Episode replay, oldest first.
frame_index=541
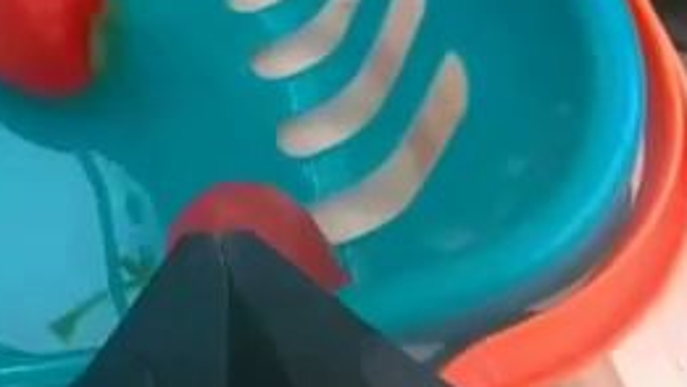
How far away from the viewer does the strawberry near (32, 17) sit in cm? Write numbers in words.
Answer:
Twenty-one centimetres
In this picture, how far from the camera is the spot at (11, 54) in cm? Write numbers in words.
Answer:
Twenty-two centimetres
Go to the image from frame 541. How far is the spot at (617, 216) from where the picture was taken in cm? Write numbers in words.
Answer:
Thirteen centimetres
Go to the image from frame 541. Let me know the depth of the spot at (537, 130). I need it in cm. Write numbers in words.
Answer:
Fifteen centimetres
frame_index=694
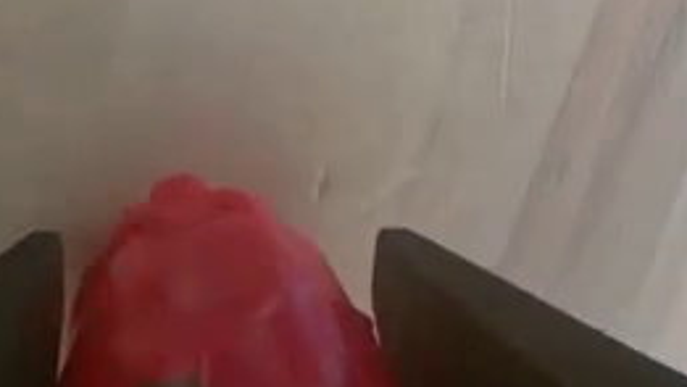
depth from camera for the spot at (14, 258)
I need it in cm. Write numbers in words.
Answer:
Nine centimetres
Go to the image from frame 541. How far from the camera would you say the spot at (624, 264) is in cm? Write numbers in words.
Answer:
Thirteen centimetres
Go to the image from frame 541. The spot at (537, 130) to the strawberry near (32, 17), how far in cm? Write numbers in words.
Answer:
Thirteen centimetres
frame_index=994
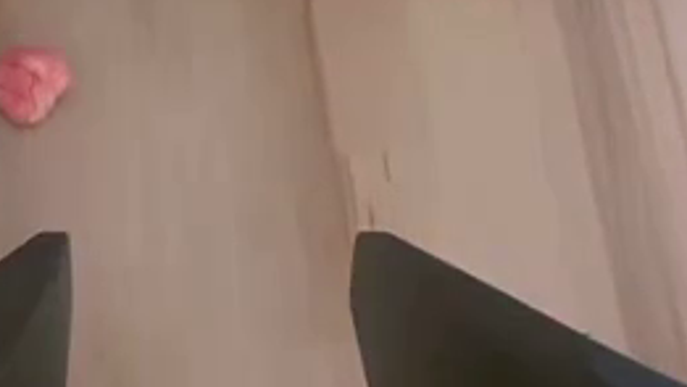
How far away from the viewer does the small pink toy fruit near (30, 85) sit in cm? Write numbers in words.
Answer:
Thirty centimetres
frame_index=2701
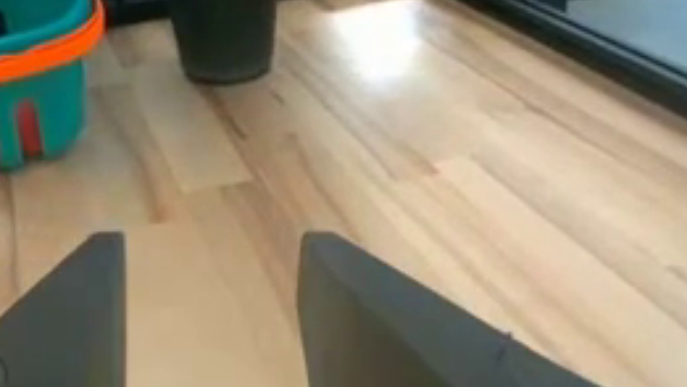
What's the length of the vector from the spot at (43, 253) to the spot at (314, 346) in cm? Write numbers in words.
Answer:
Thirty-five centimetres
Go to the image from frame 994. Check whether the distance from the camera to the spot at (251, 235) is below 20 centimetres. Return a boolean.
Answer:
False
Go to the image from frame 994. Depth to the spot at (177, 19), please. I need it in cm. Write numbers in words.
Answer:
Thirty-four centimetres
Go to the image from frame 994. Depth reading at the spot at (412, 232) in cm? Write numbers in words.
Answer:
Thirty-six centimetres
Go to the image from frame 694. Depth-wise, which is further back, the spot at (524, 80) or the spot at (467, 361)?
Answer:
The spot at (524, 80)
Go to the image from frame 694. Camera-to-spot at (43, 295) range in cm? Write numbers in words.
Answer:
Nine centimetres
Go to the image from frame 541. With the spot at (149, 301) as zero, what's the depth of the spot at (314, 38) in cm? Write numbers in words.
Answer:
Sixteen centimetres
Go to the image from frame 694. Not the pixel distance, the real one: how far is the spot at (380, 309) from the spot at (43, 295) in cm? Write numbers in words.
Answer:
Four centimetres
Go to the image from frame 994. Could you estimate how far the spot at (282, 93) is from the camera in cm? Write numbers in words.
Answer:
Thirty-five centimetres
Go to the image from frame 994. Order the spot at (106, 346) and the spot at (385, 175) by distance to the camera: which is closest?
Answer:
The spot at (106, 346)
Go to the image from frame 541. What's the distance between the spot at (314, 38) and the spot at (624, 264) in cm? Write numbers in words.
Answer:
Thirteen centimetres
